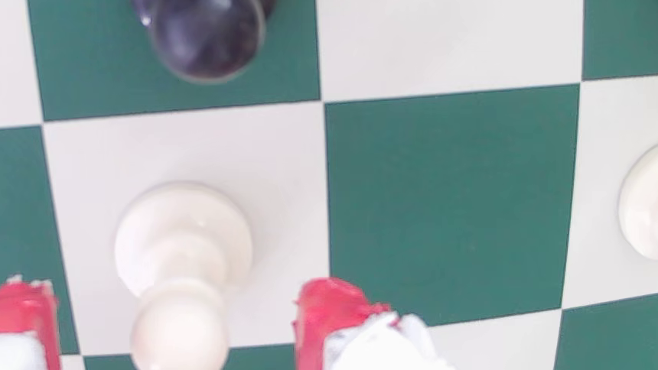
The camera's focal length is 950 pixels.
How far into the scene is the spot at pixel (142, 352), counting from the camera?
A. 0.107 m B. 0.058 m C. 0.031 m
A
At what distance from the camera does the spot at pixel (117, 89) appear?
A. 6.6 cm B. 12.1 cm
B
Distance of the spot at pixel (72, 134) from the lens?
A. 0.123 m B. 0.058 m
A
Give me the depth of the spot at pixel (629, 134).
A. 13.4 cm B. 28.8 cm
A
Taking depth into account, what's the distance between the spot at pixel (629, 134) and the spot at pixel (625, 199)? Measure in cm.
1.0 cm
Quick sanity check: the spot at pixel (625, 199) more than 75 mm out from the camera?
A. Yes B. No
A
